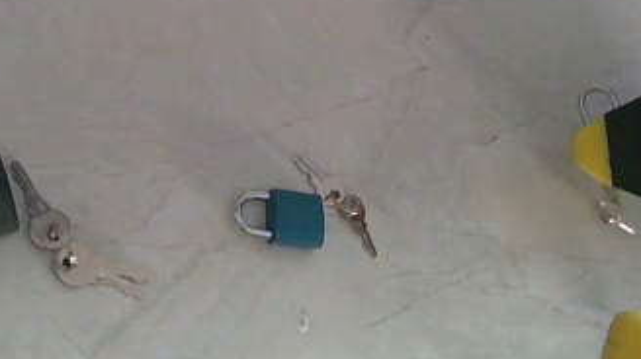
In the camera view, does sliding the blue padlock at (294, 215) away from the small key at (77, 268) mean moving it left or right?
right
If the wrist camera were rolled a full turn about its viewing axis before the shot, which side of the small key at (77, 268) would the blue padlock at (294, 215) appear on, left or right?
right
